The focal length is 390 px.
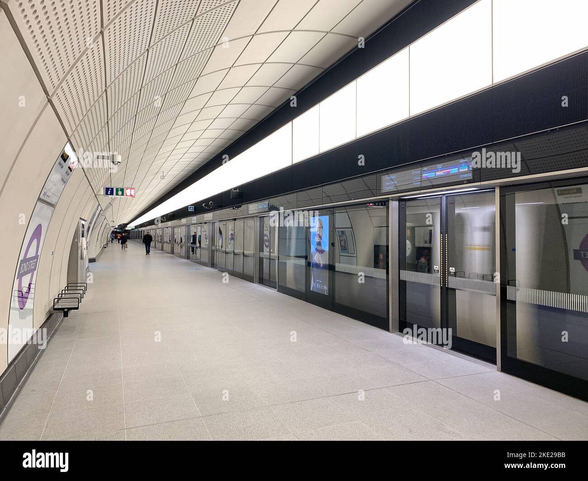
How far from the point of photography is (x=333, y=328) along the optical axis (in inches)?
270

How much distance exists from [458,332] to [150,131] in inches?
309

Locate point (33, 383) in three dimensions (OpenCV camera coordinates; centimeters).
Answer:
(-282, 155, 420)

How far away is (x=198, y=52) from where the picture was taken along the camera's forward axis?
5754mm

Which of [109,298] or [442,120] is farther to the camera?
[109,298]

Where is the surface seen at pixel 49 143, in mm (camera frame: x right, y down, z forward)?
(-2245, -895, 3557)

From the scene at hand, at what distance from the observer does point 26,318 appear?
477 cm

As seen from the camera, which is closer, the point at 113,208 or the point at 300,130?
the point at 300,130

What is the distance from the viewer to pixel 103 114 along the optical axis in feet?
16.3

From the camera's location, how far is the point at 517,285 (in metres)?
4.48

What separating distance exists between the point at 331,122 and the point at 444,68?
306 cm

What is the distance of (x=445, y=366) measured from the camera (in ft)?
16.0

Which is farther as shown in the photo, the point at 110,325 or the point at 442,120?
the point at 110,325

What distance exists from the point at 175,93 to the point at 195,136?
17.9 ft

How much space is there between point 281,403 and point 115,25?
3576 millimetres

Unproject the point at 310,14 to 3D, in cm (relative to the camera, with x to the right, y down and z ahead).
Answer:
(25, -346, 593)

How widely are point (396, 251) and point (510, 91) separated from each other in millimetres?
2941

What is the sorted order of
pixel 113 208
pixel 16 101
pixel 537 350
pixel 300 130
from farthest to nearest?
pixel 113 208 → pixel 300 130 → pixel 537 350 → pixel 16 101

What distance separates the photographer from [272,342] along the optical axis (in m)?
5.94

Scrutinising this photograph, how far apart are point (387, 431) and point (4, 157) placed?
11.9ft

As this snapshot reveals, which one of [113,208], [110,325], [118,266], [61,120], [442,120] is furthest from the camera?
[113,208]

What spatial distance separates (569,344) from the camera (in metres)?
4.05

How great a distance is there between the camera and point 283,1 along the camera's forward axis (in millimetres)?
5398
